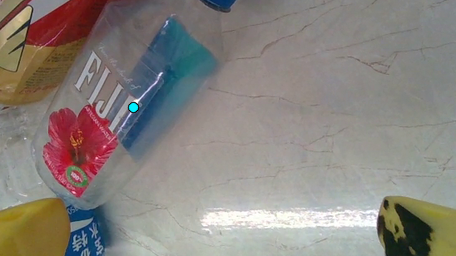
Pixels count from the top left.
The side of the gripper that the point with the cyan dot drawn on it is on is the left.
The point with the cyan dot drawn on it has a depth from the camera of 14.2cm.
